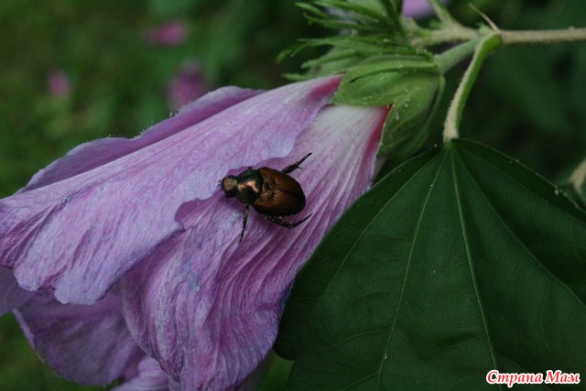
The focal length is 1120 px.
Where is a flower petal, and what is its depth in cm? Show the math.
Pixel: (144, 140)
Edge pixels: (23, 190), (259, 91)
Size in pixels = √((259 − 23)² + (190 − 91)²) = 256 px
Physical size ≈ 3.4 cm
Depth = focal length × physical size ÷ size in pixels = 1120 × 3.4 ÷ 256 = 14.9 cm
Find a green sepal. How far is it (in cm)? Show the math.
Pixel: (398, 94)
Edge pixels: (369, 59), (425, 139)
Size in pixels = √((425 − 369)² + (139 − 59)²) = 98 px
Physical size ≈ 1.4 cm
Depth = focal length × physical size ÷ size in pixels = 1120 × 1.4 ÷ 98 = 16.0 cm
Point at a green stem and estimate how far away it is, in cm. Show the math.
Pixel: (468, 85)
Edge pixels: (443, 140), (492, 33)
Size in pixels = √((492 − 443)² + (140 − 33)²) = 118 px
Physical size ≈ 1.6 cm
Depth = focal length × physical size ÷ size in pixels = 1120 × 1.6 ÷ 118 = 15.2 cm
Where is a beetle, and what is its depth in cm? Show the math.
Pixel: (267, 193)
Edge pixels: (221, 184), (304, 200)
Size in pixels = √((304 − 221)² + (200 − 184)²) = 85 px
Physical size ≈ 1.1 cm
Depth = focal length × physical size ÷ size in pixels = 1120 × 1.1 ÷ 85 = 14.5 cm
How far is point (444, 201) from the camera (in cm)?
15.2
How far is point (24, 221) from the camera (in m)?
0.139
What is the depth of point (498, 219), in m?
0.150
